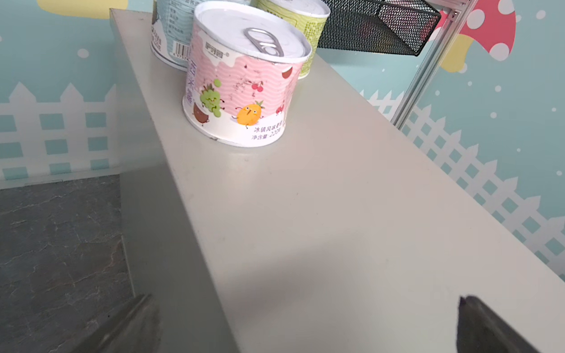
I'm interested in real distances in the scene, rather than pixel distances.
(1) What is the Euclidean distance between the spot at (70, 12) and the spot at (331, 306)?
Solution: 0.517m
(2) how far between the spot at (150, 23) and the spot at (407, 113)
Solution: 0.867m
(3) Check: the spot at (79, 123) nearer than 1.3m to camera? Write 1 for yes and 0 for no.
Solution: 1
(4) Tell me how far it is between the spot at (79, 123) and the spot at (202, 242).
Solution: 0.524m
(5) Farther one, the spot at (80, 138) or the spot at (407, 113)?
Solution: the spot at (407, 113)
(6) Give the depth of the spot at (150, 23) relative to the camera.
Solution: 0.284m
